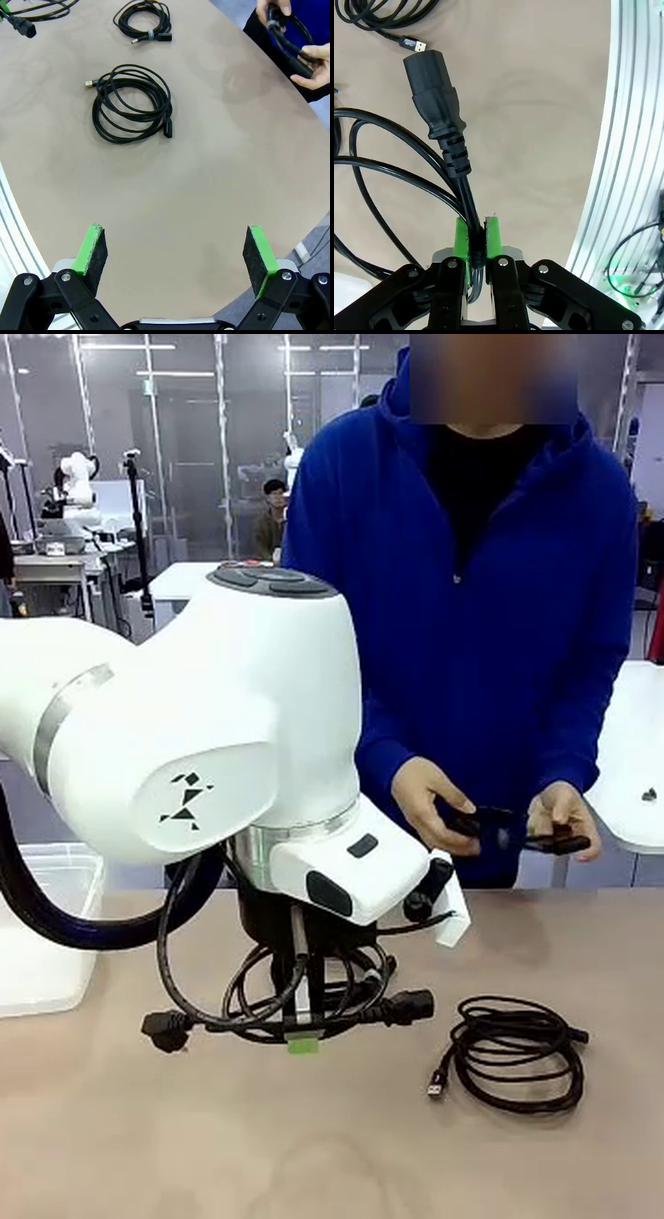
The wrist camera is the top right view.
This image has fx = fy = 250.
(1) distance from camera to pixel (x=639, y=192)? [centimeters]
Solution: About 46.7cm
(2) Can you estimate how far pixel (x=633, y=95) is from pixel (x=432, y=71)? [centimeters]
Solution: About 41.8cm
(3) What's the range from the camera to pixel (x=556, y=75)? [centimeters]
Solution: About 26.2cm
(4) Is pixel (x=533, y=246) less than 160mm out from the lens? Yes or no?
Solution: No
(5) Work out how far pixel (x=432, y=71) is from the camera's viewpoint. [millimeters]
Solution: About 102mm
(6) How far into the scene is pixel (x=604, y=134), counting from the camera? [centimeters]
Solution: About 43.1cm
